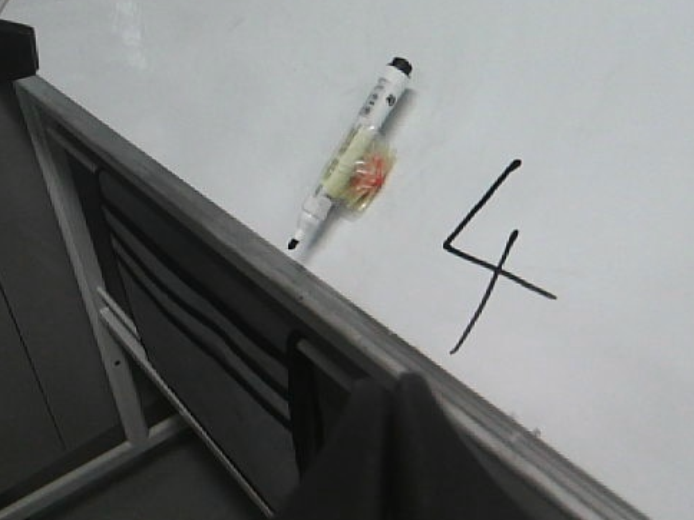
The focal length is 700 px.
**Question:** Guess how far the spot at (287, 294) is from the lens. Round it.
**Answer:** approx. 43 centimeters

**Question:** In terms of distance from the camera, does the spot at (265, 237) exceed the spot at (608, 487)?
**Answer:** yes

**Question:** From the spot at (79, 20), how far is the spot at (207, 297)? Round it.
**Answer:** approx. 31 centimeters

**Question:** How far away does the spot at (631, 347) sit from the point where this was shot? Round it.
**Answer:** approx. 30 centimeters

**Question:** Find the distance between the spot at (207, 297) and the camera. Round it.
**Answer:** approx. 68 centimeters

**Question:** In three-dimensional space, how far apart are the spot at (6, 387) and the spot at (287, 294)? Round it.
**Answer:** approx. 89 centimeters

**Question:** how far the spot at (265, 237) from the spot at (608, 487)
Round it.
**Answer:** approx. 26 centimeters

